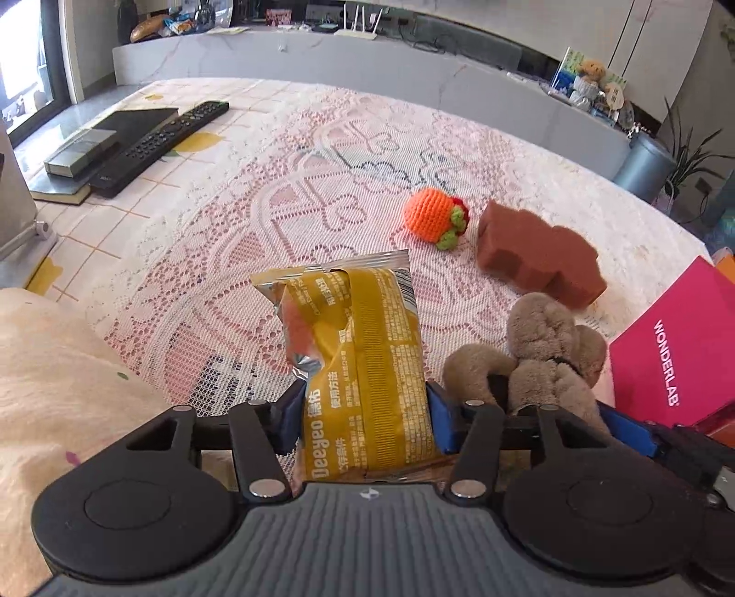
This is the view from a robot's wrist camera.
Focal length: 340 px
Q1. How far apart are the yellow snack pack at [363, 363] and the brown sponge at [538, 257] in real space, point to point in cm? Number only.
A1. 18.0

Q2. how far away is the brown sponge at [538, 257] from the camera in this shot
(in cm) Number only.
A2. 23.8

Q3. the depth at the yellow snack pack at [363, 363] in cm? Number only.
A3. 13.1

